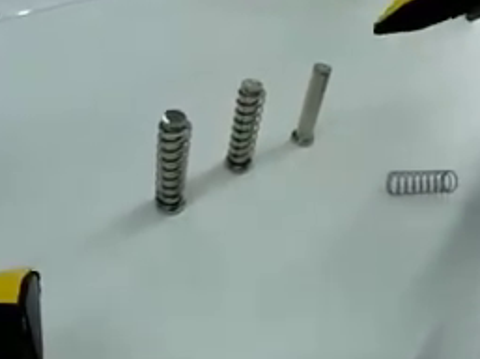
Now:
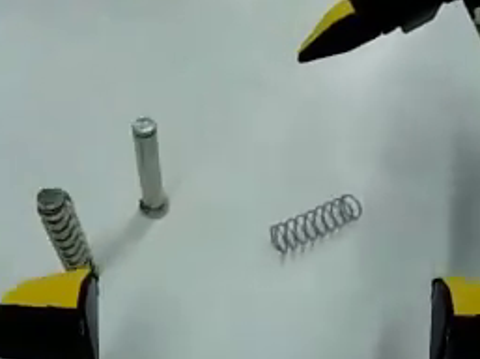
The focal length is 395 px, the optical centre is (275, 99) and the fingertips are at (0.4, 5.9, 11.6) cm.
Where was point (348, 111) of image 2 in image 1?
[460, 118]
